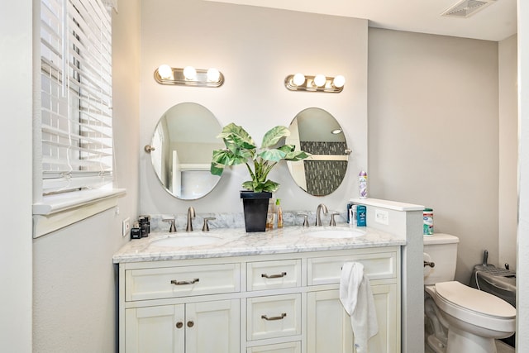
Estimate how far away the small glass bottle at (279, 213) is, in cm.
215.3
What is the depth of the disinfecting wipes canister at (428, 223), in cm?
234.8
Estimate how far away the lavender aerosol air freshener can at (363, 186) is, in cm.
228.7
